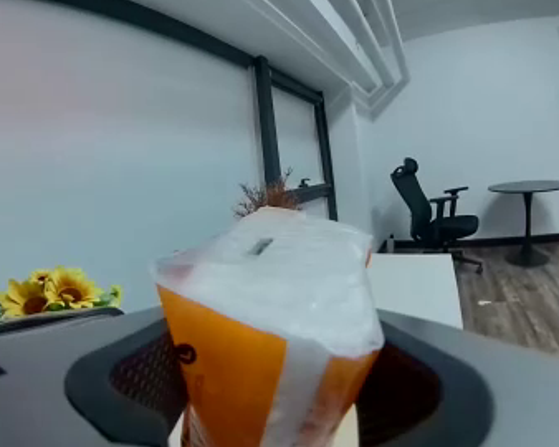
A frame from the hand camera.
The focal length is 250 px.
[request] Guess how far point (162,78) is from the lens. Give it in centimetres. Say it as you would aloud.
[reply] ninety-four centimetres
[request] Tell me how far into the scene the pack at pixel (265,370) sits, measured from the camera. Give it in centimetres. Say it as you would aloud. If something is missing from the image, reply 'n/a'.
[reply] eight centimetres
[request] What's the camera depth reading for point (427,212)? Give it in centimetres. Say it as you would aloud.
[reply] two hundred thirty-five centimetres
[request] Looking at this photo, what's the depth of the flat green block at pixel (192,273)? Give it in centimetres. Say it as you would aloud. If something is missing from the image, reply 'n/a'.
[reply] n/a
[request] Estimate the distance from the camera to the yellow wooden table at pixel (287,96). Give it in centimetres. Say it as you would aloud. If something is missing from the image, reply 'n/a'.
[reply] n/a
